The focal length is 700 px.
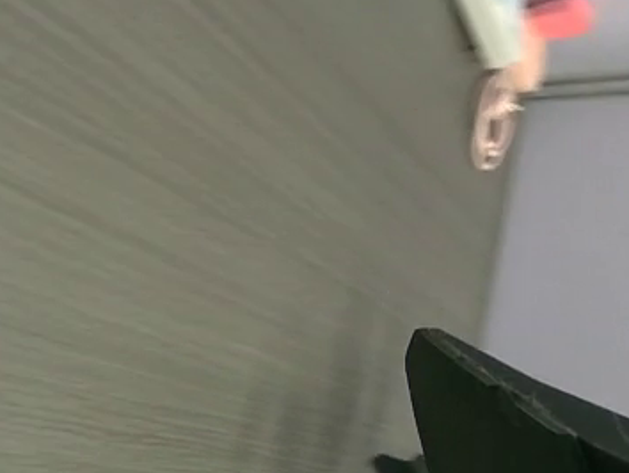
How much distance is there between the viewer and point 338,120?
1.839 ft

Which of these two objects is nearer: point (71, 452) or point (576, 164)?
point (71, 452)

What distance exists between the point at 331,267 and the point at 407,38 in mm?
234

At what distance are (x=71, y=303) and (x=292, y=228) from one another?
7.92 inches

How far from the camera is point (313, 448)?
559 mm

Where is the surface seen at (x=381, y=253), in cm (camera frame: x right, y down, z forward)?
(5.7, 1.5, 63.5)

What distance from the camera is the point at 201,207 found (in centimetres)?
43.0

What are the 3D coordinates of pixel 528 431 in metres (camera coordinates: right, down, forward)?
(0.029, 0.027, 0.101)

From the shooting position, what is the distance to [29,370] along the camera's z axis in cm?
33.0

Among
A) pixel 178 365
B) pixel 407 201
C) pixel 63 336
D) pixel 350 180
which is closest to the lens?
pixel 63 336

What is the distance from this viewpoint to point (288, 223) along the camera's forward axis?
0.512 meters

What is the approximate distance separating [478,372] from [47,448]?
288 mm

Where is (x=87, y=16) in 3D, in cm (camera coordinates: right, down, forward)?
(-11.7, -11.3, 34.9)

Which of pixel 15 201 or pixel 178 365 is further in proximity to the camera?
pixel 178 365

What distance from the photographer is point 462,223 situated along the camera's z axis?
79.1 cm

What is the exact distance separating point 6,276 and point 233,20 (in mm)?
225

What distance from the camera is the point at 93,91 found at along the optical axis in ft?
1.164

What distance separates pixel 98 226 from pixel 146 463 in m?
0.147

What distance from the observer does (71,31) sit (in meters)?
0.341

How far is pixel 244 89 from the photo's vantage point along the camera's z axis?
45.9cm

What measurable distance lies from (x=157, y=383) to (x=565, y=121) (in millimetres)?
799

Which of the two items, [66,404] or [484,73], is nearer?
[66,404]

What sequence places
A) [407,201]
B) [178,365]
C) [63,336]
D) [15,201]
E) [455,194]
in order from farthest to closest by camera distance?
[455,194] → [407,201] → [178,365] → [63,336] → [15,201]
